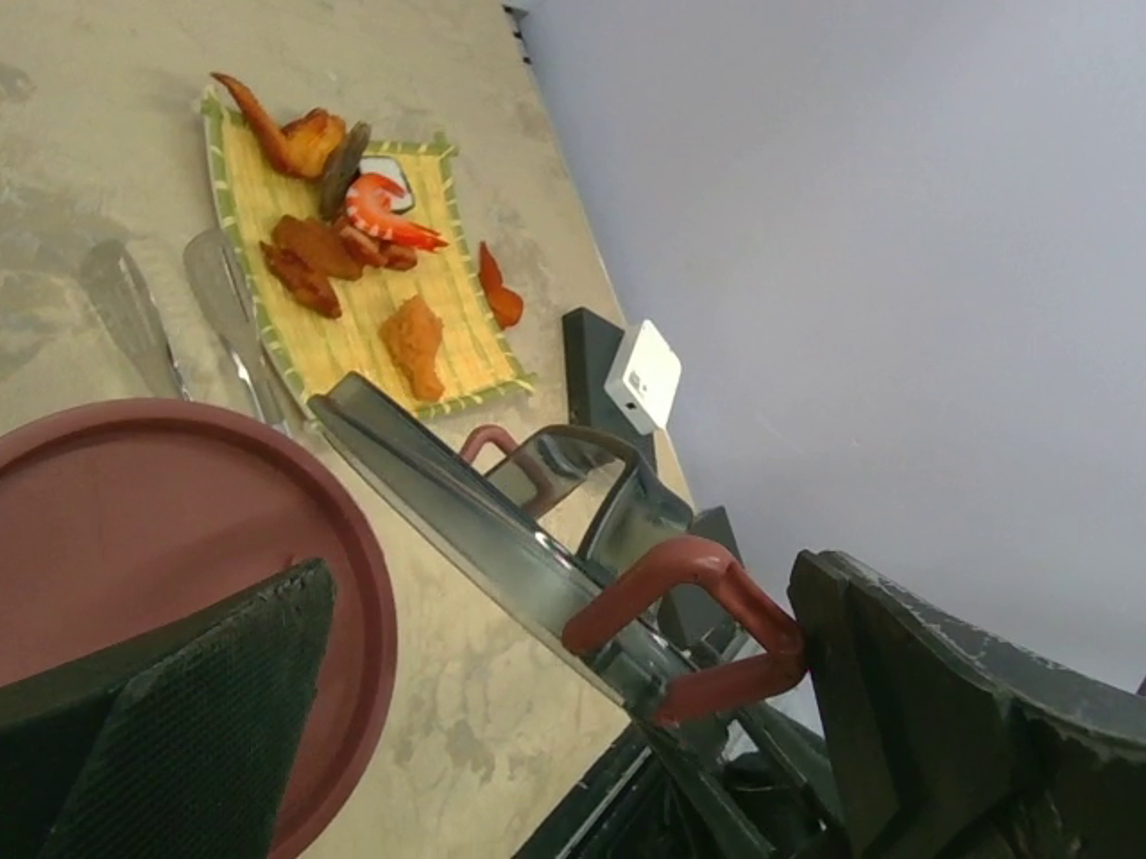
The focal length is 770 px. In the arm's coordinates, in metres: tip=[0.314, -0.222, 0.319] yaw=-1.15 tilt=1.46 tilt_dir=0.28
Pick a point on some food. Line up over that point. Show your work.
Food: at (416, 339)
Where the gripper would land: (12, 740)
Gap right in the picture ≈ 0.129 m
Gap up in the picture ≈ 0.270 m
Picture right, in the arm's axes = (cos(yaw), sin(yaw)) = (cos(-1.15), sin(-1.15)) = (0.408, -0.913)
Picture up, in the arm's axes = (-sin(yaw), cos(yaw)) = (0.913, 0.408)
Move = gap right * picture right + gap up * picture up = 0.129 * (0.408, -0.913) + 0.270 * (0.913, 0.408) = (0.299, -0.008) m
Goal = tip + move = (0.314, -0.222) + (0.299, -0.008) = (0.613, -0.230) m
Distance to move = sqrt(0.299^2 + (-0.008)^2) = 0.299 m
Lined up before moving (within 0.02 m)? 0.299 >= 0.02, so no
